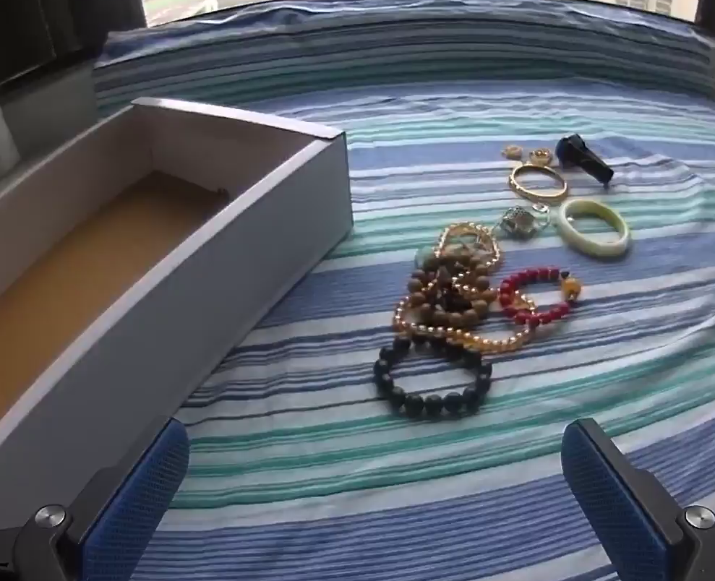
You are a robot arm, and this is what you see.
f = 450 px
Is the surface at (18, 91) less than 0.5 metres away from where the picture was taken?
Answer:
no
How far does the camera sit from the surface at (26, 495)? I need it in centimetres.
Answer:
~18.8 centimetres
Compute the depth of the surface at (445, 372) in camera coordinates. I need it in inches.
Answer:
~11.8 inches
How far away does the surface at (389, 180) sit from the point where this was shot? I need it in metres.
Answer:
~0.466 metres
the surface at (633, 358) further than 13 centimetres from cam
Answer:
yes
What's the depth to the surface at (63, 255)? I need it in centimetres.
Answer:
~42.4 centimetres
